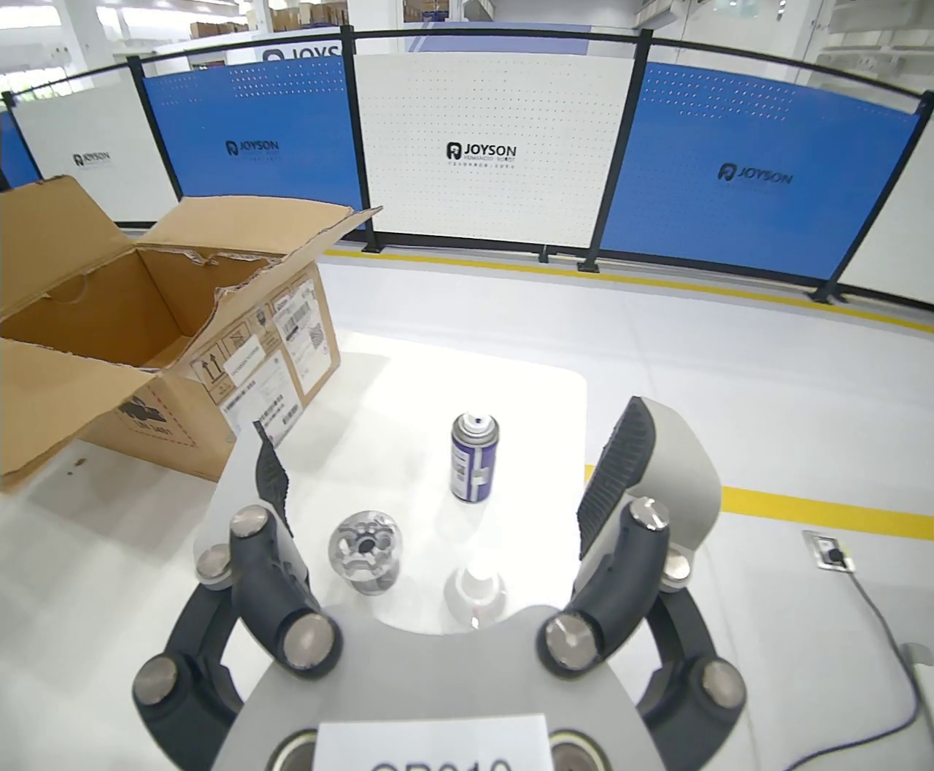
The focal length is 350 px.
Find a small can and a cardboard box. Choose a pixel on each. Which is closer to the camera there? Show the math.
Small can: at (475, 434), depth ≈ 29.6 cm
Cardboard box: at (150, 346), depth ≈ 51.7 cm
Compare the depths: 29.6 < 51.7
Answer: small can
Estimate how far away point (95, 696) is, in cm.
23.2
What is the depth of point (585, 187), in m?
2.060
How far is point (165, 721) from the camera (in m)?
0.055
